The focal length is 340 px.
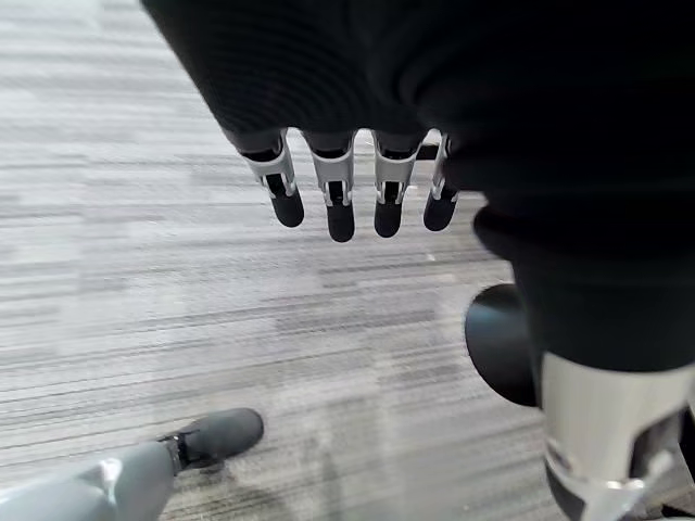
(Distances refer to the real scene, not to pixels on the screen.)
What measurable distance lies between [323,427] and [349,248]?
32.6 cm

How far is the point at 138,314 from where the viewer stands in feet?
1.854

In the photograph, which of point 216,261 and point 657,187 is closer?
point 657,187

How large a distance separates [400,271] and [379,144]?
0.548m

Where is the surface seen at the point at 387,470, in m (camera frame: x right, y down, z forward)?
(0.051, 0.302, 0.540)

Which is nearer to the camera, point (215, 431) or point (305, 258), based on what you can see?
point (215, 431)

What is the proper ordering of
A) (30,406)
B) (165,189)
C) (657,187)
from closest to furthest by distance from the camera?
(657,187)
(30,406)
(165,189)

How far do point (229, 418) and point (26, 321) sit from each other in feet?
1.174

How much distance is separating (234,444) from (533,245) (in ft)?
1.824

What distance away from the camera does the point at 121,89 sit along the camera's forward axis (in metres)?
0.721

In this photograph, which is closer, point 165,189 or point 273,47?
point 273,47

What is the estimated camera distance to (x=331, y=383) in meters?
0.571

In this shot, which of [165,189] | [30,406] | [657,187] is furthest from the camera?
[165,189]

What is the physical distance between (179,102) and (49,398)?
0.610 m

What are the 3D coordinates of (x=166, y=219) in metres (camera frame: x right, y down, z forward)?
(-0.348, -0.111, 0.630)

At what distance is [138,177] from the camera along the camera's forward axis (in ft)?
2.143

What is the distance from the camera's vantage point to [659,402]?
76mm

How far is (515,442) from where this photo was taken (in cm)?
58.7

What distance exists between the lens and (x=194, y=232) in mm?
628

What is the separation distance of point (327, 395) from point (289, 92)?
1.787 ft

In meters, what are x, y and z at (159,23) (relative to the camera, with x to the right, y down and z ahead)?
(-0.036, -0.047, 0.062)

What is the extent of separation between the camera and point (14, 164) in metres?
0.625

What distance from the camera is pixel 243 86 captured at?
0.235 feet
